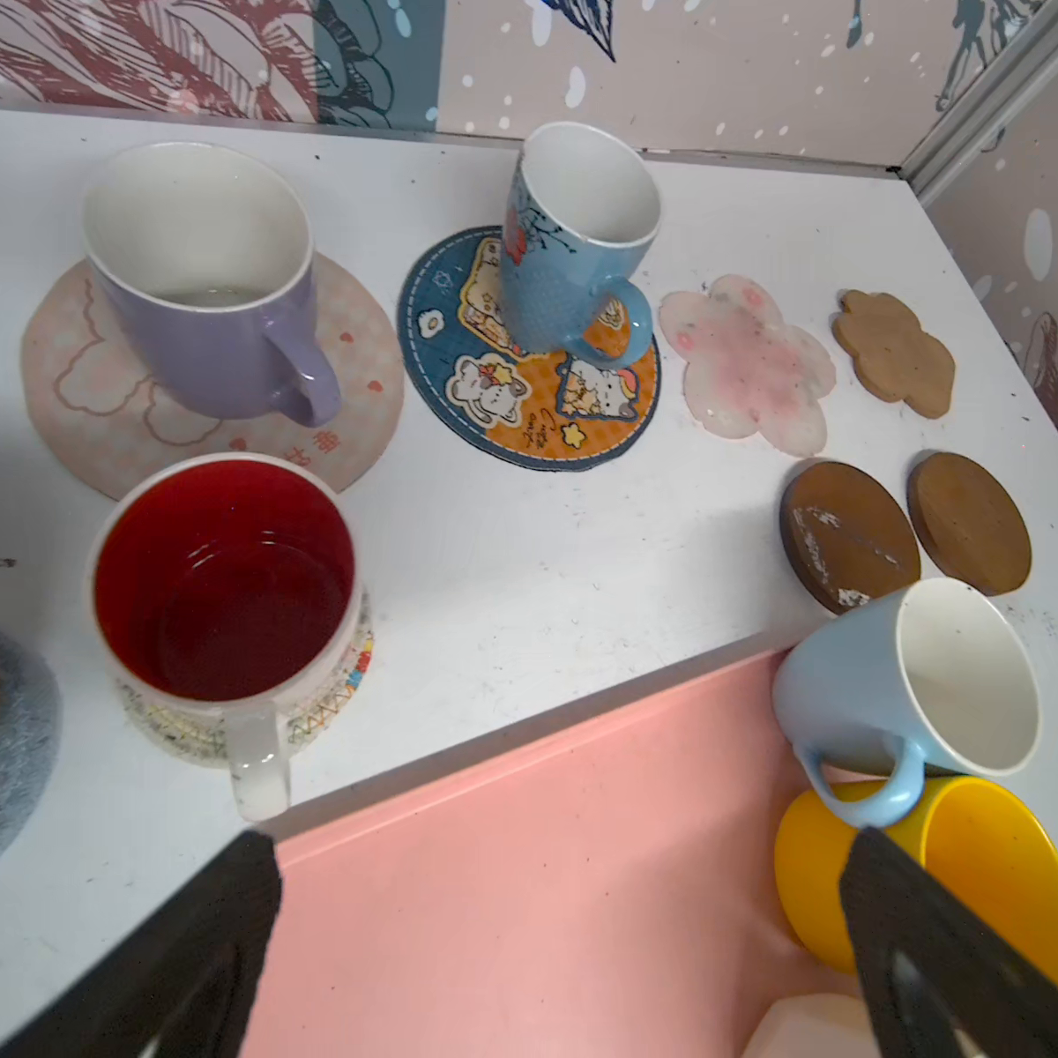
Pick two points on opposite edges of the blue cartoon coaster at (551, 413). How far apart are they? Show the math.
Physical span ≈ 17.3 cm
Edge pixels: (408, 278), (630, 446)
Span in pixels = √((630 − 408)² + (446 − 278)²) = 278 px
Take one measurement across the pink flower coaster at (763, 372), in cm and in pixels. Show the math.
Physical span ≈ 14.8 cm
Edge pixels: (723, 276), (784, 451)
Span in pixels = √((784 − 723)² + (451 − 276)²) = 185 px
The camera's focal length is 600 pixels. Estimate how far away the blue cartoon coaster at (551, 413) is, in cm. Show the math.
Depth = focal length × physical span ÷ span in pixels = 600 × 17.3 ÷ 278 = 37.3 cm
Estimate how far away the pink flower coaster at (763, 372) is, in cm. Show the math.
Depth = focal length × physical span ÷ span in pixels = 600 × 14.8 ÷ 185 = 48.0 cm
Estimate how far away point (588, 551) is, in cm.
35.0
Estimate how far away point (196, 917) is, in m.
0.07
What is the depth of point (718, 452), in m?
0.41
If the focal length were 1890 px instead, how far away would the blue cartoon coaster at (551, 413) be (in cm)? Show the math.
Depth = focal length × physical span ÷ span in pixels = 1890 × 17.3 ÷ 278 = 117.6 cm
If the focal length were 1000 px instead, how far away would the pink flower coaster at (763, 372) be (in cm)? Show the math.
Depth = focal length × physical span ÷ span in pixels = 1000 × 14.8 ÷ 185 = 80.0 cm
